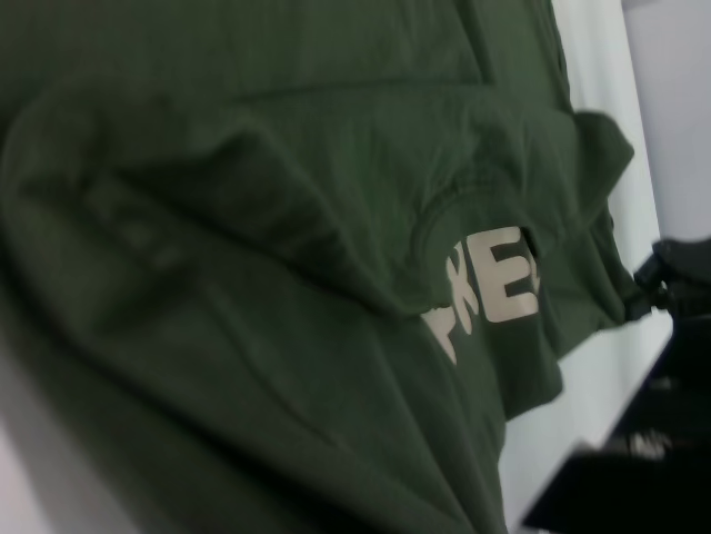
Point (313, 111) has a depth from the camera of 267 mm.
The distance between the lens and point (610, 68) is 728 mm.
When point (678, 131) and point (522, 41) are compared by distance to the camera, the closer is point (522, 41).
